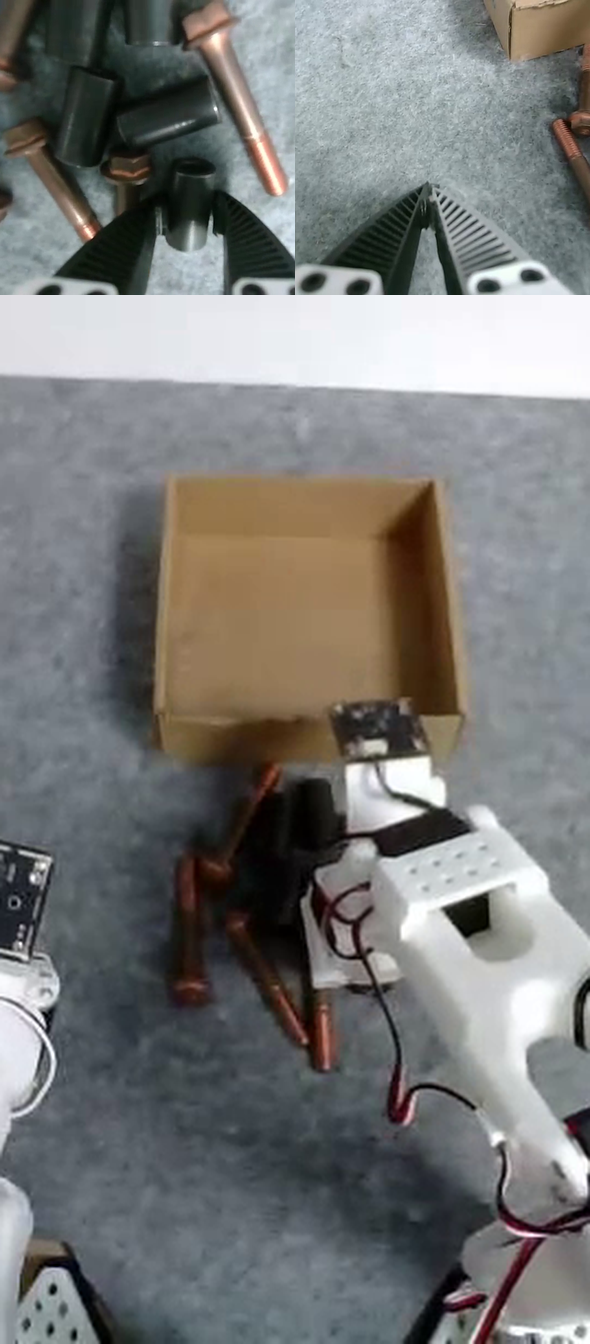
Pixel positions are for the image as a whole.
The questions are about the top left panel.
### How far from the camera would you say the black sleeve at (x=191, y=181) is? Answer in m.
0.113 m

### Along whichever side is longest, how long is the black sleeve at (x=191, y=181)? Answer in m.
0.042 m

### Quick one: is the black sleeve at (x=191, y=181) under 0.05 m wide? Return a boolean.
True

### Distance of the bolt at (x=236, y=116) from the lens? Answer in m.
0.115 m

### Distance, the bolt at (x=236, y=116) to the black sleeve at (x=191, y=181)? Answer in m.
0.033 m

